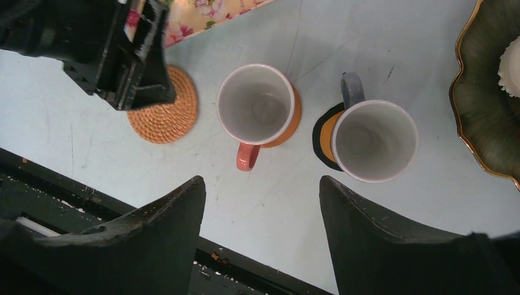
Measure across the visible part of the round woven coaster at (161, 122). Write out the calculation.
True size ≈ 9.8 cm
Edge pixels: (143, 138), (192, 83)
Size in the image = √((192 − 143)² + (138 − 83)²) = 74 px
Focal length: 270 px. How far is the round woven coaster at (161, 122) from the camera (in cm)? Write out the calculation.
Depth = focal length × true size ÷ size in the image = 270 × 9.8 ÷ 74 = 35.8 cm
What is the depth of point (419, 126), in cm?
29.4
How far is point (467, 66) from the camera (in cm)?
25.2
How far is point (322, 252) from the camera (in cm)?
32.1
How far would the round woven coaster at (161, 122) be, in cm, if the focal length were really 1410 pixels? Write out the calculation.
Depth = focal length × true size ÷ size in the image = 1410 × 9.8 ÷ 74 = 186.7 cm
